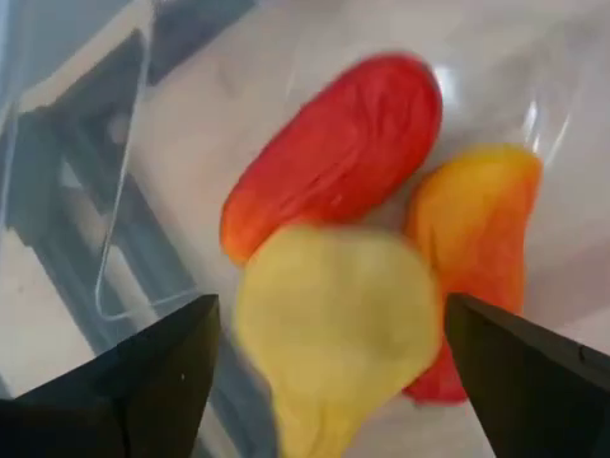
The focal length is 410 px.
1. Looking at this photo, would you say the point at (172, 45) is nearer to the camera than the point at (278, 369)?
no
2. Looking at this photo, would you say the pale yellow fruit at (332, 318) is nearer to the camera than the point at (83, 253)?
yes
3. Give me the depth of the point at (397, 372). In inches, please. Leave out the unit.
6.2
